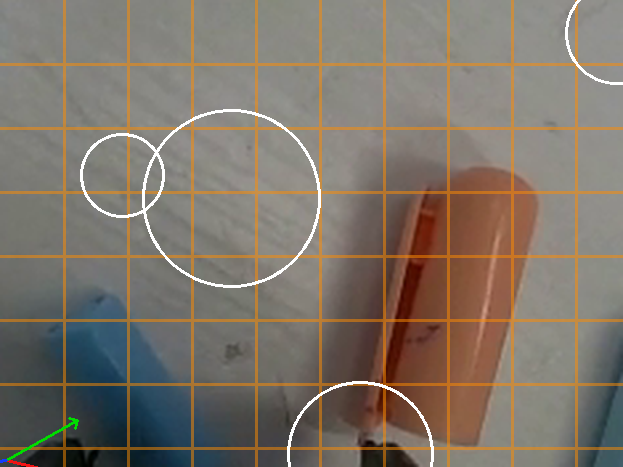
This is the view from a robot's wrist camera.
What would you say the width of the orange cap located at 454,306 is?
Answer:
1.8 cm.
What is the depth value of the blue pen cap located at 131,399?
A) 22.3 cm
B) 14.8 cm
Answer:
B) 14.8 cm
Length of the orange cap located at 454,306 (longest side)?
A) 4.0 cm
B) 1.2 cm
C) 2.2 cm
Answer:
A) 4.0 cm
